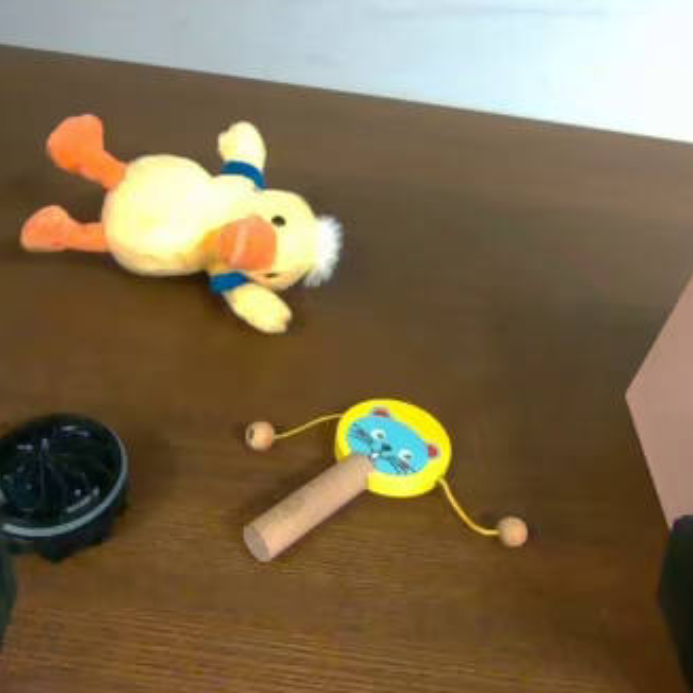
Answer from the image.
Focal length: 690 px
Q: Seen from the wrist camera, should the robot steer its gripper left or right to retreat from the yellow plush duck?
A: Right
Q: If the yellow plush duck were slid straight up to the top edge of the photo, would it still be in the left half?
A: Yes
